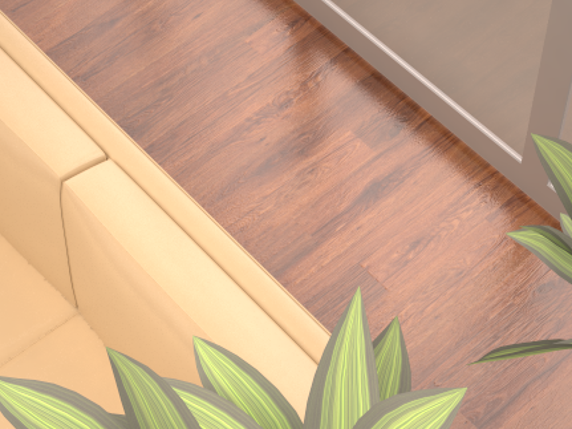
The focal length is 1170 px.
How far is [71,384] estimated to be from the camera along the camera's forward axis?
107 inches

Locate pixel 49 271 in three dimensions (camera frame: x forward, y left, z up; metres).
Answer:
(2.82, 0.56, -0.14)

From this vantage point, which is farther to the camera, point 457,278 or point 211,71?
point 211,71

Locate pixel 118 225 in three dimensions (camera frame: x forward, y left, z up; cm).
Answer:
(243, 34, -2)

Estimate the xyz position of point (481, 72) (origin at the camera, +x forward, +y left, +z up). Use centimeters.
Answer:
(328, -53, 37)

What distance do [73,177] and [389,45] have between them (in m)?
1.38

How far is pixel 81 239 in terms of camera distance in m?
2.52

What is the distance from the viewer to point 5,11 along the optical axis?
13.1 feet

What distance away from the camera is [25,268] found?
291 centimetres

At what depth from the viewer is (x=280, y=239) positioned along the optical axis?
341cm

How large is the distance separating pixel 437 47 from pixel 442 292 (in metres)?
0.68

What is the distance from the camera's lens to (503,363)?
3128 millimetres

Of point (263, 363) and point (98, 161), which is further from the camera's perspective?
point (98, 161)

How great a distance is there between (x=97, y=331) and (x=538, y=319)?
1.22 metres

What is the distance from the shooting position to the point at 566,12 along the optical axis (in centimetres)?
285

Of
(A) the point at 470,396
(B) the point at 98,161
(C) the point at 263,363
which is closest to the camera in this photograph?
(C) the point at 263,363

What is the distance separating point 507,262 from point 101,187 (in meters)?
1.31

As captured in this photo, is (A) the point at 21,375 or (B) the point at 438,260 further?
(B) the point at 438,260

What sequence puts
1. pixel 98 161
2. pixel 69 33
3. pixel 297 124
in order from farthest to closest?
pixel 69 33 → pixel 297 124 → pixel 98 161

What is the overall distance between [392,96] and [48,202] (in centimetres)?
142

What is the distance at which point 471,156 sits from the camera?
11.6 feet

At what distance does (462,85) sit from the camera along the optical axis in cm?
339

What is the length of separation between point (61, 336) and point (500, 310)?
121 centimetres
